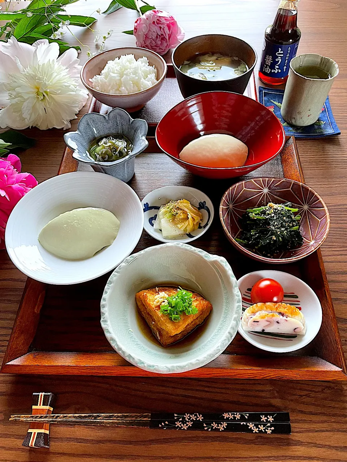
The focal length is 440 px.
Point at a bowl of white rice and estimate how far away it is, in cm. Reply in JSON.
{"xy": [125, 77], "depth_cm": 52.1}
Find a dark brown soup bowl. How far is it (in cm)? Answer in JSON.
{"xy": [213, 47], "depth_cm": 57.7}
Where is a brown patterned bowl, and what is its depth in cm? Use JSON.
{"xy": [275, 195], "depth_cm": 47.5}
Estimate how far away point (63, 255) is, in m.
0.418
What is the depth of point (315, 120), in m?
0.567
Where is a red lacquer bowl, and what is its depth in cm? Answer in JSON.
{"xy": [222, 122], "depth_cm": 52.3}
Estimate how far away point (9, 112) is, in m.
0.540
